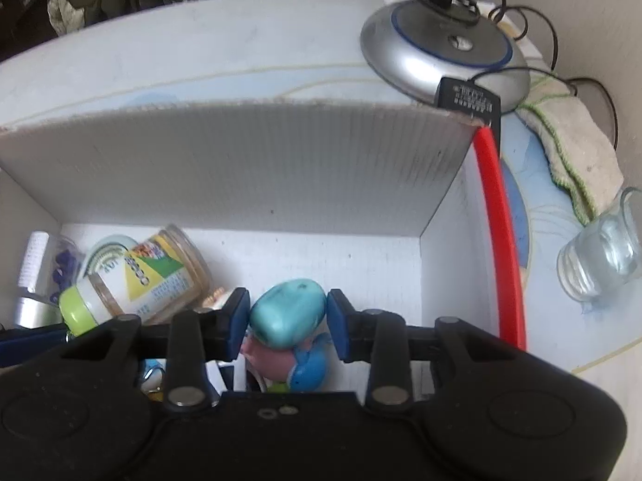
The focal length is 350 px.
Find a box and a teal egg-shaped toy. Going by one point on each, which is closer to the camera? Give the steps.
Box: at (383, 204), depth: about 18.6 cm
Teal egg-shaped toy: at (290, 310), depth: about 13.1 cm
Compare the depths: 13.1 < 18.6
Closer to the camera: teal egg-shaped toy
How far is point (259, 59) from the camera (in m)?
0.316
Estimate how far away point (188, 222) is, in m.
0.221
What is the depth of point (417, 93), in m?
0.272
